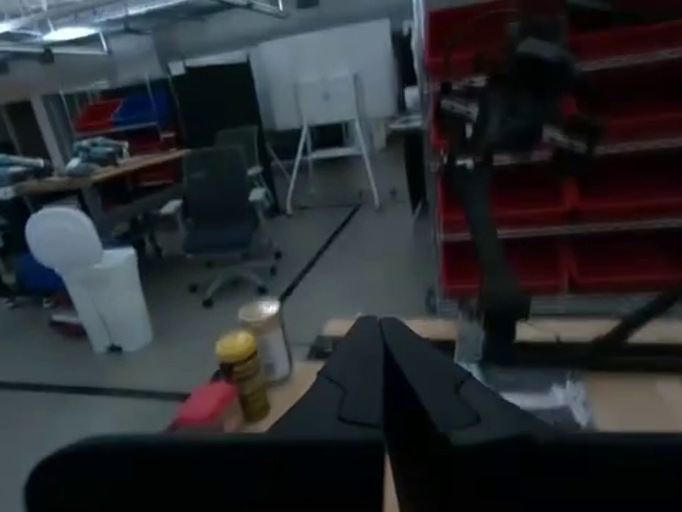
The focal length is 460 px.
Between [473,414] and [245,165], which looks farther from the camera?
[245,165]

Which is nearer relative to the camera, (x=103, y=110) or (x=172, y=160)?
(x=172, y=160)

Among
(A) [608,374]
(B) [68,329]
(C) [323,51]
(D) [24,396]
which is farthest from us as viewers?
(C) [323,51]

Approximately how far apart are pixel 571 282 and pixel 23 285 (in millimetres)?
3460

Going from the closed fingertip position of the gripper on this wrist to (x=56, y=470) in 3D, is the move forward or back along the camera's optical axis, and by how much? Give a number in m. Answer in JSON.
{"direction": "back", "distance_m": 0.074}

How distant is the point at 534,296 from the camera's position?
2.05m

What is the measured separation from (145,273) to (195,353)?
1676mm

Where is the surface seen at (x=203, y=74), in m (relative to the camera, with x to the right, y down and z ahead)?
(-1.370, -1.806, 4.588)

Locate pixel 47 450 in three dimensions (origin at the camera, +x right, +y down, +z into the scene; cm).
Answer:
(-128.1, 84.6, 197.9)

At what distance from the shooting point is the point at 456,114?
21.21 inches

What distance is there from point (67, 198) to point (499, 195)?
2.93 metres

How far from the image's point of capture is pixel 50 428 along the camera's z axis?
6.956ft

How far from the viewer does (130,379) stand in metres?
2.45

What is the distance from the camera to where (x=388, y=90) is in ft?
16.49

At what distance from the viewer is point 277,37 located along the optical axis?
199.31 inches

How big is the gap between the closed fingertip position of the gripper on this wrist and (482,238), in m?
0.76

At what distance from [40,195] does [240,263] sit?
1.50 m

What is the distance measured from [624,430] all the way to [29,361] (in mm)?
3162

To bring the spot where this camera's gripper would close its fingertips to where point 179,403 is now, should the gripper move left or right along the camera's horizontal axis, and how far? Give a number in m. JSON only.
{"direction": "left", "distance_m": 0.778}

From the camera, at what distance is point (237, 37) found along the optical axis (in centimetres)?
508.1

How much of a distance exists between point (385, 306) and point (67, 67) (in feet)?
16.03

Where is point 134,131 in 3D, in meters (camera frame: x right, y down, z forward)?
(-2.254, -1.354, 5.002)

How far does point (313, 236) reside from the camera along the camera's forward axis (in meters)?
4.35

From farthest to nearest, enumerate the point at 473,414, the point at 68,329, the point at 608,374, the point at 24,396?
the point at 68,329 > the point at 24,396 > the point at 608,374 > the point at 473,414

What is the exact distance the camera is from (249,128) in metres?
3.76

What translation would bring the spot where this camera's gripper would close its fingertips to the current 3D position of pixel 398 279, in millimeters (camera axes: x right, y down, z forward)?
(385, 142, 3074)
